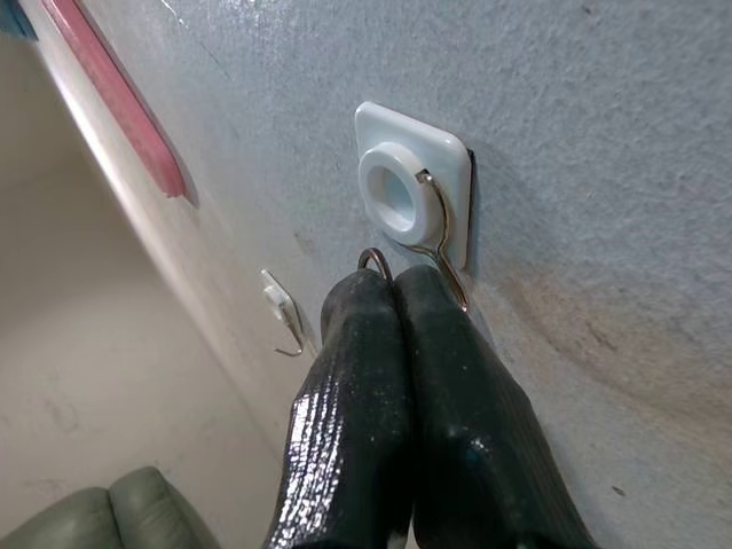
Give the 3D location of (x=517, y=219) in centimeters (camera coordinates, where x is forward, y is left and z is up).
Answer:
(10.2, -3.3, 1.2)

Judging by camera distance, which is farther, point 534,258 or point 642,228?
point 534,258

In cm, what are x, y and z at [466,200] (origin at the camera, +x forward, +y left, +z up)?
(10.9, -2.4, 1.8)

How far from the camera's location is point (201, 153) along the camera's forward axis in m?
0.313

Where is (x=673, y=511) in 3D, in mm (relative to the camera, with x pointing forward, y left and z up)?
(110, -72, -56)

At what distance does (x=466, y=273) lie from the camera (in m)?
0.127

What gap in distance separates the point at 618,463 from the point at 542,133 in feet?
0.283

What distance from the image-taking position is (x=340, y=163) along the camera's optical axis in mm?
153

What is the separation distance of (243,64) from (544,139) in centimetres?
13.6

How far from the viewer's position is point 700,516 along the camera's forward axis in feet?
0.340

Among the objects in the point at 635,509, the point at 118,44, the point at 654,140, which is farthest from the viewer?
the point at 118,44

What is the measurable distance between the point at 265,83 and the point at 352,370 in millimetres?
141

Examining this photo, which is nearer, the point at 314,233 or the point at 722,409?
the point at 722,409

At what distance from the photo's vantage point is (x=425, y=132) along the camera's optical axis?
10.6 centimetres

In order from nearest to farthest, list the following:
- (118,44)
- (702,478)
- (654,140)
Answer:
1. (654,140)
2. (702,478)
3. (118,44)

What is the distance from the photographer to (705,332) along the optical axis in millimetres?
79

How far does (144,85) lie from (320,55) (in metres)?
0.279

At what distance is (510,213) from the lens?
10.2 cm

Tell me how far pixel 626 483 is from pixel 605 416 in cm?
2.1

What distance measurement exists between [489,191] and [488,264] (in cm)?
2.1

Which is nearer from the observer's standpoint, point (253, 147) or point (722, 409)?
point (722, 409)

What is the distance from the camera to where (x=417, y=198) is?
0.113 metres

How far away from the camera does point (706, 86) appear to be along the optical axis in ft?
0.198
